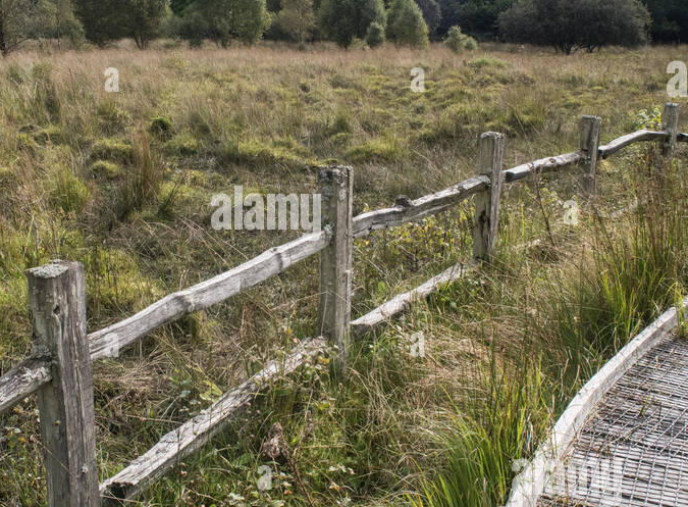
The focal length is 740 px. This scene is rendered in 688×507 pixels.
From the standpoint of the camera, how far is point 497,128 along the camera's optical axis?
39.2 ft

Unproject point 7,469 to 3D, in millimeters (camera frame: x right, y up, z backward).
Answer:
(-1662, -1068, -3474)

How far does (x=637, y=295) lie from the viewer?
471cm

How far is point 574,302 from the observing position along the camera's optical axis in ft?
15.1

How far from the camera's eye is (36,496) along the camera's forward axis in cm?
324

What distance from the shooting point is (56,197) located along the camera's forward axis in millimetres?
6826

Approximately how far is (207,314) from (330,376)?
1.28 m

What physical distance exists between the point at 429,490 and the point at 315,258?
3.21 metres

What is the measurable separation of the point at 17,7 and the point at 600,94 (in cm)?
1581

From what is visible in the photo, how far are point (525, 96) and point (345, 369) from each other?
11.0 metres

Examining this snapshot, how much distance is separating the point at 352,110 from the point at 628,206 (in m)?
6.64

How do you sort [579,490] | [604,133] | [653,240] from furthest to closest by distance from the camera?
[604,133] → [653,240] → [579,490]

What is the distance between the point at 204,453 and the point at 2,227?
314 centimetres

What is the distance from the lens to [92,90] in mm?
11280

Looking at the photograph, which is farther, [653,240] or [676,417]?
[653,240]

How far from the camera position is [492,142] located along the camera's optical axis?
547 centimetres

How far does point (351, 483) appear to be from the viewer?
3.57 m

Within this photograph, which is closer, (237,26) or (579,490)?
(579,490)

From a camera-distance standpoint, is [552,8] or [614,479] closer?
[614,479]

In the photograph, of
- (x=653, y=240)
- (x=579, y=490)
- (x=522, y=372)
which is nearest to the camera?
(x=579, y=490)

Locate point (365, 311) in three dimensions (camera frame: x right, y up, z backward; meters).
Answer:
(0.14, -0.41, -5.25)

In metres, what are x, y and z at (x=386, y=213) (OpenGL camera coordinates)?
(0.26, 0.25, -4.71)

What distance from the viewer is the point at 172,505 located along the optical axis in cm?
331
